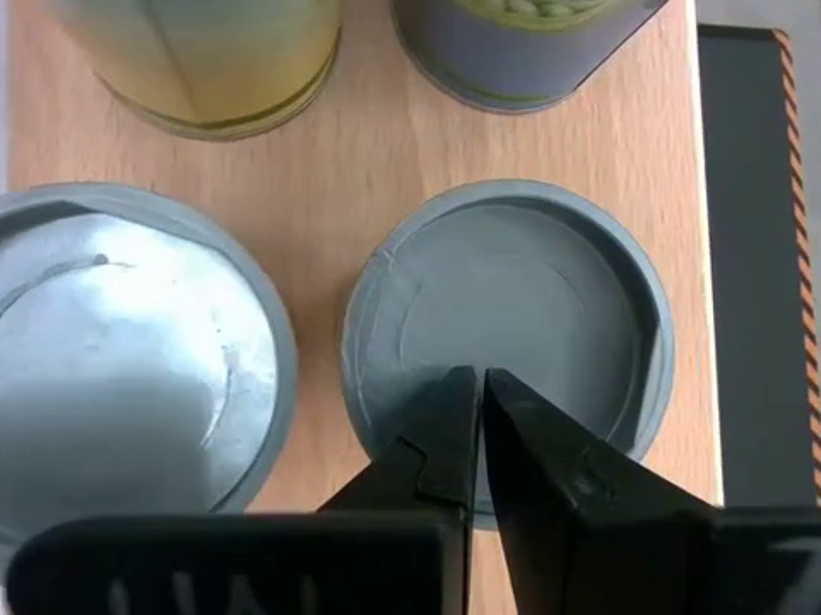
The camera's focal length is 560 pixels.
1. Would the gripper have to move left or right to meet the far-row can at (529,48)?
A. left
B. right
B
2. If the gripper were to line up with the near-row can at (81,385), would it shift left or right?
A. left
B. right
A
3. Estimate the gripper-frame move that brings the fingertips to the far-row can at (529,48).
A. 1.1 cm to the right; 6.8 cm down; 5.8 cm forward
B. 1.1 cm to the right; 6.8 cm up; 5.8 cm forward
B
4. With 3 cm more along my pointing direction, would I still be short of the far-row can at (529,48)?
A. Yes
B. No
A
